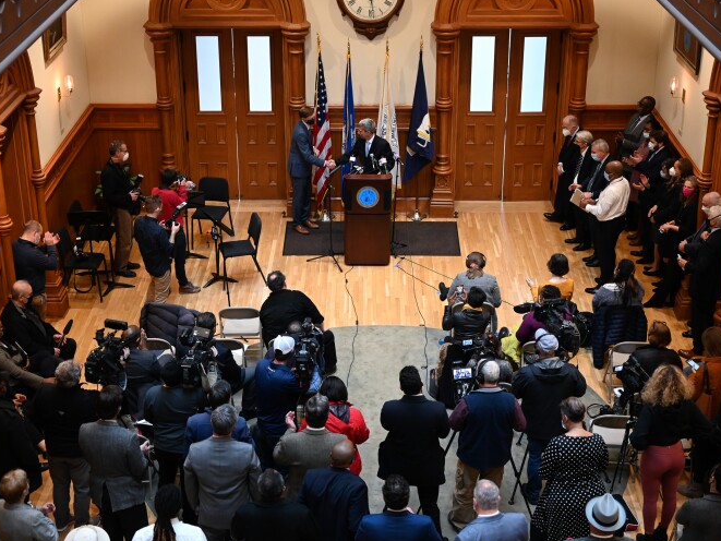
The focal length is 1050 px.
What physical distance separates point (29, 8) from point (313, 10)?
7.46m

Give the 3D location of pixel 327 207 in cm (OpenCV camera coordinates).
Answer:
(-45, -86, 1440)

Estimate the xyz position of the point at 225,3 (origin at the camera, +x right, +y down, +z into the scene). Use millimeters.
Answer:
(-1743, -3437, 13471)

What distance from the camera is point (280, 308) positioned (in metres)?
8.88

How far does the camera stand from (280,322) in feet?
29.1

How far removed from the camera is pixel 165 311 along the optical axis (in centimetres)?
921

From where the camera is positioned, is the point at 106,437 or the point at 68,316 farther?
the point at 68,316

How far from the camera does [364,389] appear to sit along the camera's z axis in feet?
31.9

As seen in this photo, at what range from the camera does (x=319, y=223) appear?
13.9m

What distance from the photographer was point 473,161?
14366mm

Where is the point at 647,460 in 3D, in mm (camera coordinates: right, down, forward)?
(1985, 1317, 7264)

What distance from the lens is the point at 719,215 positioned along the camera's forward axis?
999 centimetres

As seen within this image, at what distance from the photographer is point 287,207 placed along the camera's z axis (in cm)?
1416

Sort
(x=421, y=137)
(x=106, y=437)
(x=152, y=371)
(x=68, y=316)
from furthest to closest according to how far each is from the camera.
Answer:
1. (x=421, y=137)
2. (x=68, y=316)
3. (x=152, y=371)
4. (x=106, y=437)

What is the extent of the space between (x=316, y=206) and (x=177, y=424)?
710 centimetres

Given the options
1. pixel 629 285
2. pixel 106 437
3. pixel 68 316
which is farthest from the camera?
pixel 68 316

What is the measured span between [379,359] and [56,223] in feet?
14.0

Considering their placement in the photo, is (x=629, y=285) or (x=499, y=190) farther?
(x=499, y=190)

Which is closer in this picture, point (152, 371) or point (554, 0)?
point (152, 371)

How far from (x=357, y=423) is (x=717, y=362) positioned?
116 inches

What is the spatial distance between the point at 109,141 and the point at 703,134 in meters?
7.52

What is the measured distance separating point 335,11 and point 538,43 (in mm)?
2718

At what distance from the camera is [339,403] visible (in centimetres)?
698
